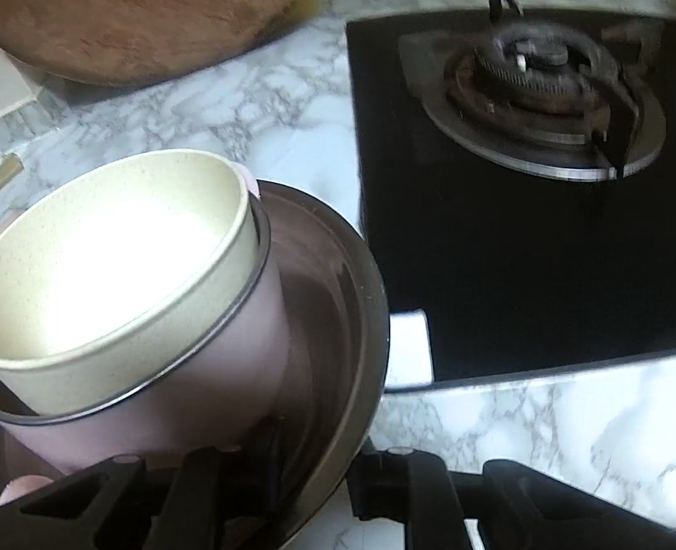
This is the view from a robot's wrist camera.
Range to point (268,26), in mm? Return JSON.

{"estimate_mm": 437}

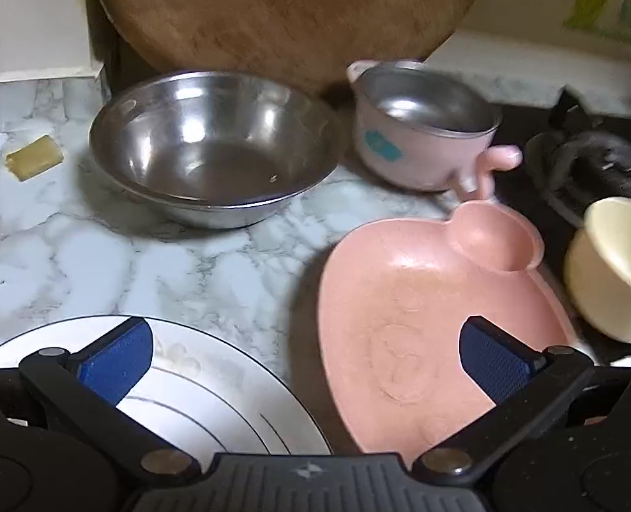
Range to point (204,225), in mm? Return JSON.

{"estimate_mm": 325}

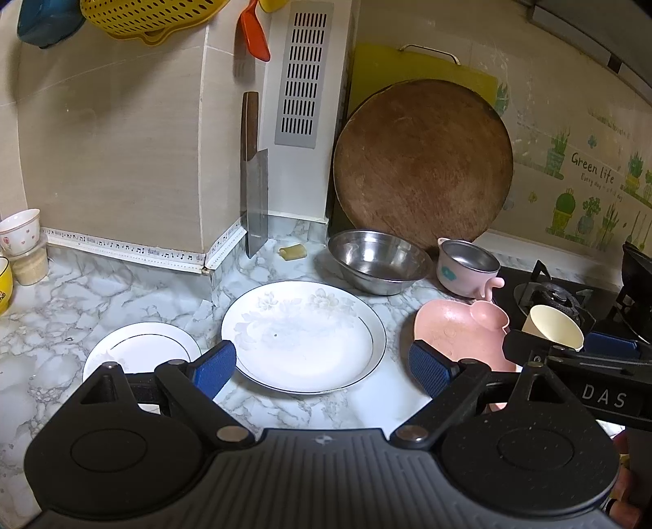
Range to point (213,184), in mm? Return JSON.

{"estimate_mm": 406}

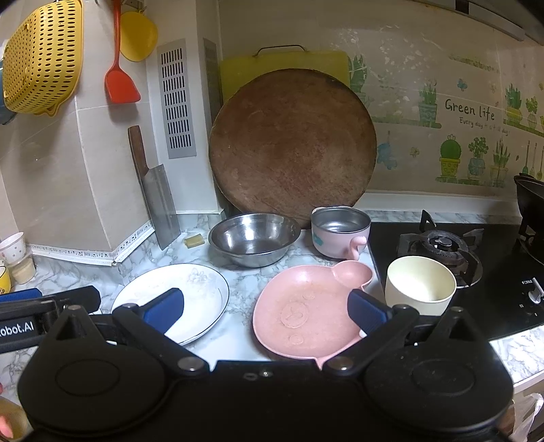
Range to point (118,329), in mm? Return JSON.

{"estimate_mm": 74}

